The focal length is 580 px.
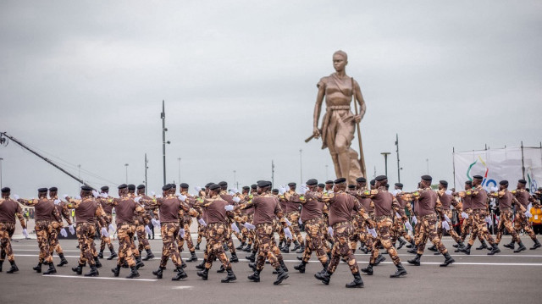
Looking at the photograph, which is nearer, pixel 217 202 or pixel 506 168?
pixel 217 202

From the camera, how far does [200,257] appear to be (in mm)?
18844

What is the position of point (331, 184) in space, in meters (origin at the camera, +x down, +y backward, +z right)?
(0.95, -17.23, 1.79)

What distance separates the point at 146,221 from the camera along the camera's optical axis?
800 inches

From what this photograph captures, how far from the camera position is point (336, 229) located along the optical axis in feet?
38.6

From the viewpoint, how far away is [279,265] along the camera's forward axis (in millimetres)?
12523

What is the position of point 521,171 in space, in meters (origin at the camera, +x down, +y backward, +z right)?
(1.04, -31.05, 13.34)

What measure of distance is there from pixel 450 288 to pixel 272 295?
3.43m

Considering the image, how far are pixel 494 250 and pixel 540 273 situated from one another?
4728 millimetres

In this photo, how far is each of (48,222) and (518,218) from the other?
1446 centimetres

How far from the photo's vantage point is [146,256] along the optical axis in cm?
1838

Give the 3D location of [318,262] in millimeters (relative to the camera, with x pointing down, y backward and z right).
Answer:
(3226, -17062, 1402)

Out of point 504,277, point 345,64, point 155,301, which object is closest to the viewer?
point 155,301

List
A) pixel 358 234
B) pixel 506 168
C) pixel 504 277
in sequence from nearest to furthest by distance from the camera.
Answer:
pixel 504 277 → pixel 358 234 → pixel 506 168

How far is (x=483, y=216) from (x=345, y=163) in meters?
8.56

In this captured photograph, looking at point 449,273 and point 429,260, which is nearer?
point 449,273

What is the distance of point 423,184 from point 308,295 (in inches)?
248

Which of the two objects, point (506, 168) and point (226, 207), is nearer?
point (226, 207)

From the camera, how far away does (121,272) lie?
1532 centimetres

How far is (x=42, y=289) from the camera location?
40.2 feet

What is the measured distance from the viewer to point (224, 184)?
58.4 ft

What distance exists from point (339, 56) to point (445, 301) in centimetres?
1747

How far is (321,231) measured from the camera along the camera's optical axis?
14469 millimetres
